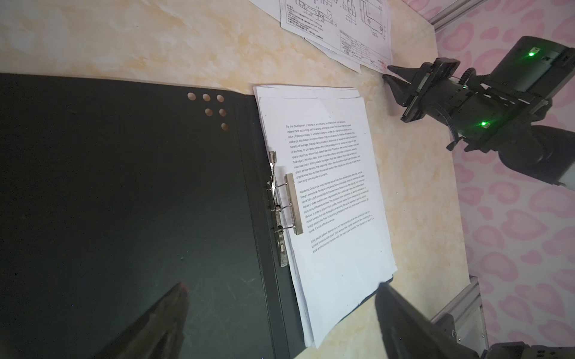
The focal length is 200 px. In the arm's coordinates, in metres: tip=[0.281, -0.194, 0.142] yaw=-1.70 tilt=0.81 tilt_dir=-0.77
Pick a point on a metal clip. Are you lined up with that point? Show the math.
Metal clip: at (289, 202)
Where the gripper would land if lowered straight down: (209, 251)
Offset right in the picture ≈ 0.085 m
Offset up in the picture ≈ 0.046 m
Picture right, in the arm's axes = (cos(yaw), sin(yaw)) = (cos(-1.70), sin(-1.70)) = (-0.129, -0.992)
Picture up, in the arm's axes = (-sin(yaw), cos(yaw)) = (0.992, -0.129)
Move = offset right × picture right + offset up × picture up = 0.085 × (-0.129, -0.992) + 0.046 × (0.992, -0.129) = (0.035, -0.090) m
Target = tip + move = (0.281, -0.194) + (0.035, -0.090) = (0.316, -0.284) m
Length of the move = √(0.035² + (-0.090)²) = 0.097 m
Lined up (within 0.02 m)? 0.097 ≥ 0.02, so no
